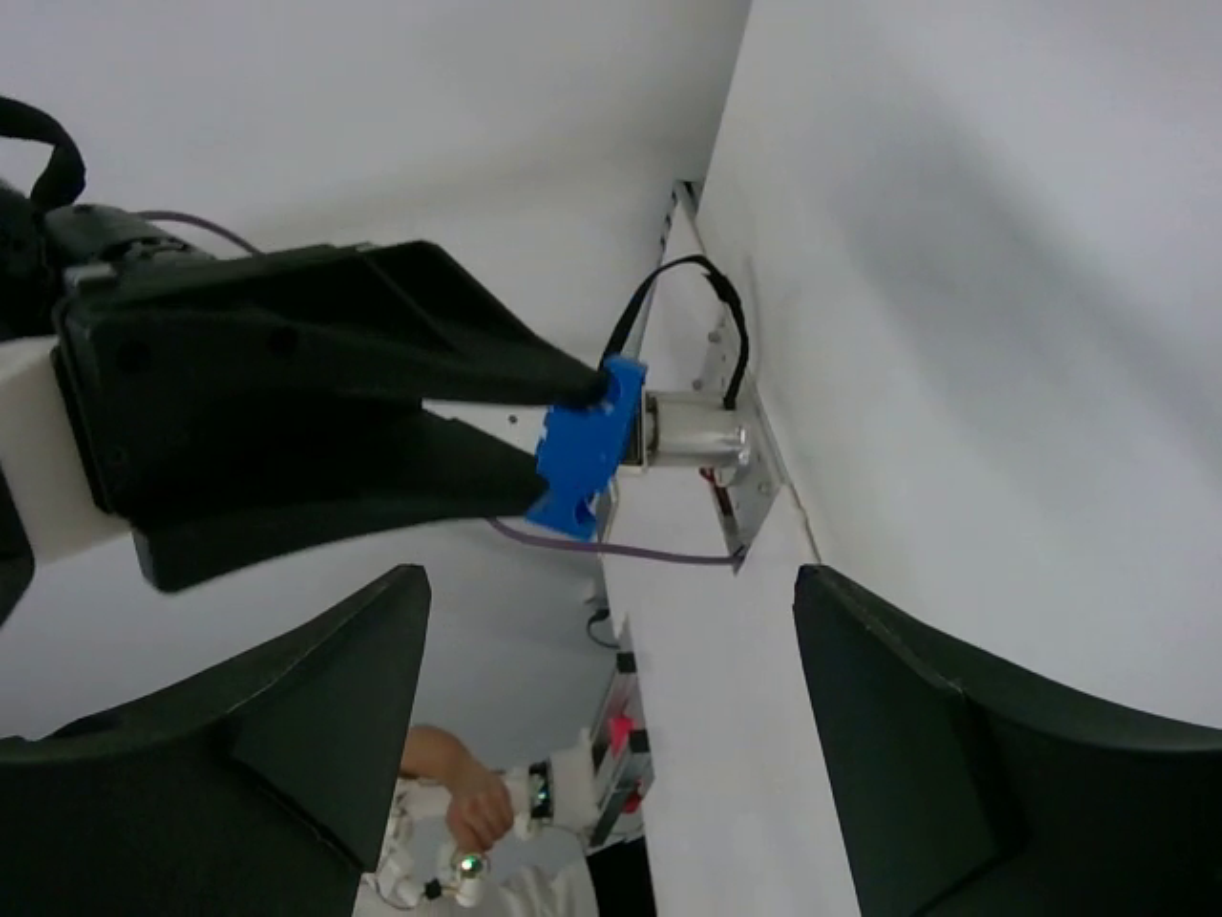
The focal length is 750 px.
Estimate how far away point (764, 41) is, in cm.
60.9
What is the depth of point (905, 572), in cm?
42.0
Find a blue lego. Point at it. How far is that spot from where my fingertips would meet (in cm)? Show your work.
Where the fingertips would meet: at (610, 577), depth ≈ 14.9 cm
Blue lego: at (583, 444), depth ≈ 20.9 cm
Forward = object depth − fingertip depth = 20.9 − 14.9 = 6.0 cm
Right of the fingertips ≈ -0.9 cm
Down from the fingertips ≈ -2.8 cm
Straight-line distance = √(forward² + right² + down²) = √(6.0² + (-0.9)² + (-2.8)²) = 6.7 cm
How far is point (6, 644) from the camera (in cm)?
133.9
